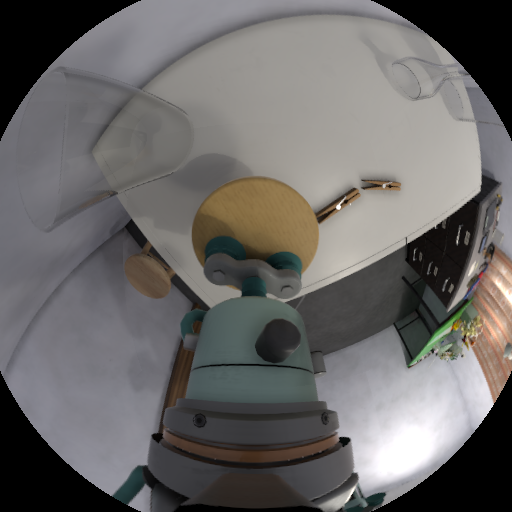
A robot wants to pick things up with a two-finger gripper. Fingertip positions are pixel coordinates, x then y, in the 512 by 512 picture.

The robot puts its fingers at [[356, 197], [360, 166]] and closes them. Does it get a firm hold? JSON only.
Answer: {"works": false, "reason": "blocked"}

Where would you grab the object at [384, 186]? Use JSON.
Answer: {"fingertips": [[380, 196], [381, 172]]}

